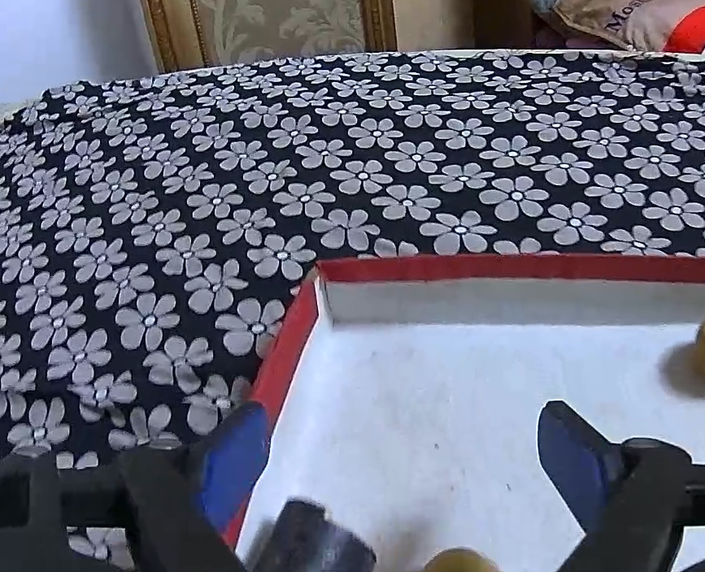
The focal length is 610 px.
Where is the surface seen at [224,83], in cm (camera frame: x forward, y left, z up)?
(53.6, 12.1, 18.7)

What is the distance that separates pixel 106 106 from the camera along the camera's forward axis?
1.760 feet

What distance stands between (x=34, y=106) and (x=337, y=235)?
40.1 centimetres

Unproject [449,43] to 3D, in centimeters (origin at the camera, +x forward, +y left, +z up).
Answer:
(113.0, -18.6, 48.1)

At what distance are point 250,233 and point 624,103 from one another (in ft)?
0.944

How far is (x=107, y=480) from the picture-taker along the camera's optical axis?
0.306ft

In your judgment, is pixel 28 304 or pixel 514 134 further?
pixel 514 134

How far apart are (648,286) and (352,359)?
128mm

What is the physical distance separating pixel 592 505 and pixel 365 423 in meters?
0.136

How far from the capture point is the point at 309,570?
160mm

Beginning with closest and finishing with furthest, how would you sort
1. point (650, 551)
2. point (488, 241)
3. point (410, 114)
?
point (650, 551)
point (488, 241)
point (410, 114)

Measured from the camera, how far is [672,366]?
22.4 centimetres

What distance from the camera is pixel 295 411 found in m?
0.228

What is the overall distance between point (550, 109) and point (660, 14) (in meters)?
0.618

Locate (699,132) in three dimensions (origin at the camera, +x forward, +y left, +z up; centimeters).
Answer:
(36.9, -24.3, 10.8)

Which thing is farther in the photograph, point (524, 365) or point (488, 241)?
point (488, 241)

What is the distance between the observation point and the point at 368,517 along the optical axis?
20.2 cm

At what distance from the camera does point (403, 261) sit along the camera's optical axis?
24.4 centimetres

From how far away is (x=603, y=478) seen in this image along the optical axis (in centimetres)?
9.8

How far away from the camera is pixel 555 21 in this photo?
0.950 m

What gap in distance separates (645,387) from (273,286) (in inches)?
7.14

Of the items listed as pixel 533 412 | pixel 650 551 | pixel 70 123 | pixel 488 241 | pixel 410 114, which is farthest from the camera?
pixel 70 123
